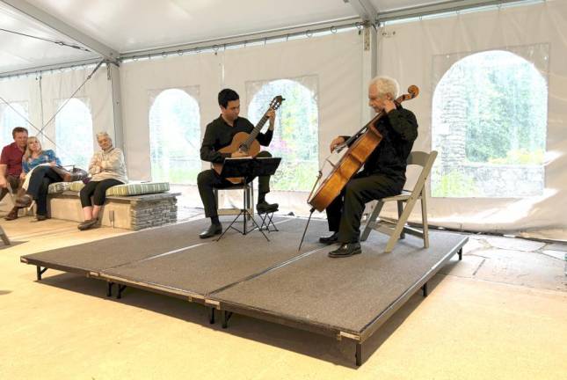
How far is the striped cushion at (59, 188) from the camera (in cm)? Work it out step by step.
Endpoints: (48, 189), (69, 186)
Physical size ≈ 25.9 cm
Size in the image = √((69 − 48)² + (189 − 186)²) = 21 px
Focal length ≈ 470 px
Depth = focal length × physical size ÷ size in the image = 470 × 25.9 ÷ 21 = 579.7 cm
